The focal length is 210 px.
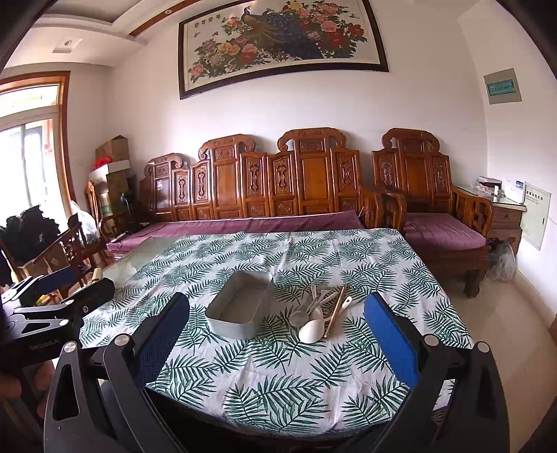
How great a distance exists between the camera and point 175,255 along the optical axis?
34.11 inches

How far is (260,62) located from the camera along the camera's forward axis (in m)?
1.302

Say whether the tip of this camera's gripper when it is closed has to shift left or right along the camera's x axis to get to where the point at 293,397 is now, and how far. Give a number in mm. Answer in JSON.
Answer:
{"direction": "right", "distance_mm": 27}

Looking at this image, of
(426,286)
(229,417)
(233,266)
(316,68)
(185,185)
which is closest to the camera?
(229,417)

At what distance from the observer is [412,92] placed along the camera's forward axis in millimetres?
1158

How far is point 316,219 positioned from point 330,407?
4.043 ft

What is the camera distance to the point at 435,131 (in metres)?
1.219

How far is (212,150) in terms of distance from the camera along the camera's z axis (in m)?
1.632

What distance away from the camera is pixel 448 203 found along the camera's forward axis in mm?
1270

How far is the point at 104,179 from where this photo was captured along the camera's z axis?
4.975 feet

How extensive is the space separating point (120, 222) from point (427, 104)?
2845 millimetres

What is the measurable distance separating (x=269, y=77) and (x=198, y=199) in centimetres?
117.9

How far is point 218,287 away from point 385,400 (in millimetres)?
542

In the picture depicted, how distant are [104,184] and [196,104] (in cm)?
116.6

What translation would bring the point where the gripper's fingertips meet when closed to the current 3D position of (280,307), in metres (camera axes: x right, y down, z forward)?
(0.007, 0.145, 0.393)

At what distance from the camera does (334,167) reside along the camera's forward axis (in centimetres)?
146.3

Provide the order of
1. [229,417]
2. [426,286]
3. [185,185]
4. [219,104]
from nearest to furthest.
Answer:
[229,417] < [426,286] < [219,104] < [185,185]

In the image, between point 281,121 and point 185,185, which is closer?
point 281,121

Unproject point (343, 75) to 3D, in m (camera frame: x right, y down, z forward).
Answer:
(0.508, -1.222, 1.246)

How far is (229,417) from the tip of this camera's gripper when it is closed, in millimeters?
312

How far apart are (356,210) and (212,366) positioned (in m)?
1.390

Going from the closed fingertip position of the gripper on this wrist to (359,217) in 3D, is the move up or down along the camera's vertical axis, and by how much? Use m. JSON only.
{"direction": "up", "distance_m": 0.157}

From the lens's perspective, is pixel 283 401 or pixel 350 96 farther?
pixel 350 96

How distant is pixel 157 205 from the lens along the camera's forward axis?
185.6cm

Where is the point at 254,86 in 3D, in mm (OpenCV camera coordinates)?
(-183, -1185, 1415)

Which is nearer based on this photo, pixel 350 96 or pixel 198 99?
pixel 350 96

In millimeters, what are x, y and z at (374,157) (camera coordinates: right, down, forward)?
(717, -573, 1391)
